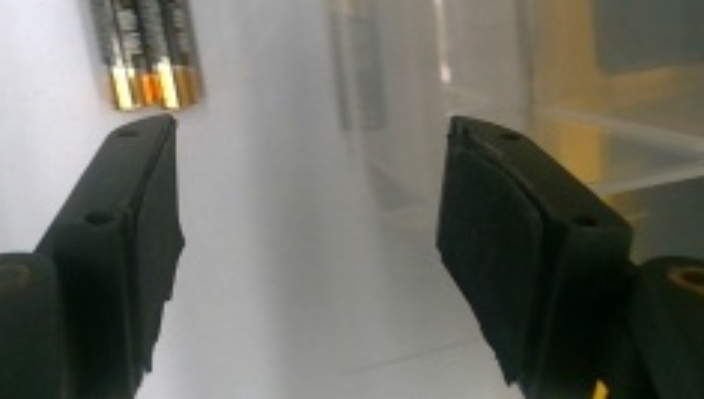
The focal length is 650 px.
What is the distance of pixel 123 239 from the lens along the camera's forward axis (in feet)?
0.240

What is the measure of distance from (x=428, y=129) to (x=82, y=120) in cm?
12.2

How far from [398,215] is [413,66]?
0.180ft

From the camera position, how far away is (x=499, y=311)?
0.093 metres

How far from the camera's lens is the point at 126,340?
76mm

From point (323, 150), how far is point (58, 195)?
0.093 m

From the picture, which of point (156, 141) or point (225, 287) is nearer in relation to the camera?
point (156, 141)

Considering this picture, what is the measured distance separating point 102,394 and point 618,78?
0.188 m

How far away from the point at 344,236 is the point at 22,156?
116 mm

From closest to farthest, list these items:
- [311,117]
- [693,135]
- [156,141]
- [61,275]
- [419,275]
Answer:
[61,275]
[156,141]
[693,135]
[311,117]
[419,275]

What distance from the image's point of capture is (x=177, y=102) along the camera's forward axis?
0.654ft

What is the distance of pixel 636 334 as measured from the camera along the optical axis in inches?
2.94

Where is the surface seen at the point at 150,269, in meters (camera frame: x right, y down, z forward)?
(-0.026, 0.009, 0.083)

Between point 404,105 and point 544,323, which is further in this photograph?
point 404,105

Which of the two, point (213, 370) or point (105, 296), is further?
point (213, 370)

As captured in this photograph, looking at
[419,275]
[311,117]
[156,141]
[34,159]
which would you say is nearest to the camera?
[156,141]

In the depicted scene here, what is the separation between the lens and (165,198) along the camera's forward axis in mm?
94

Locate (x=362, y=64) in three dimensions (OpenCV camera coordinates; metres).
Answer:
(0.003, -0.048, 0.227)

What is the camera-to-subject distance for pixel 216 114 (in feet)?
0.709

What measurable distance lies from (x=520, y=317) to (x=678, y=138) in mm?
104

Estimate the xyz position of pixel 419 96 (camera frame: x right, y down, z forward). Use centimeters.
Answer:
(2.3, -3.7, 23.6)

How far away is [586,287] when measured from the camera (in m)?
0.081

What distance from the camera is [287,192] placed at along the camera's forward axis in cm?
23.1
